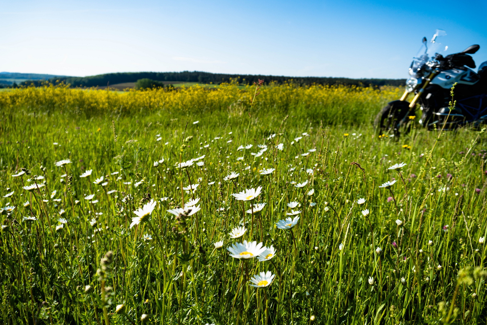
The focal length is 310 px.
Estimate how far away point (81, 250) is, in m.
1.433
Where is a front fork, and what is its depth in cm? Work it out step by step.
Position in the image: (420, 90)
Endpoints: (409, 107), (438, 70)
Apparent size = sqrt((438 - 409)^2 + (107 - 70)^2) = 47 px
Physical size: about 50.4 cm
Distance from the camera = focal length * physical size / apparent size = 310 * 50.4 / 47 = 332.4 cm
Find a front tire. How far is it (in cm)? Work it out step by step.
Position in the image: (393, 117)
Endpoints: (378, 128), (408, 106)
Apparent size = sqrt((408 - 378)^2 + (128 - 106)^2) = 37 px
Physical size: about 42.9 cm
Distance from the camera = focal length * physical size / apparent size = 310 * 42.9 / 37 = 359.4 cm
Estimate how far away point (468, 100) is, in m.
3.370
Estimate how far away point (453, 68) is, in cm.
333.8
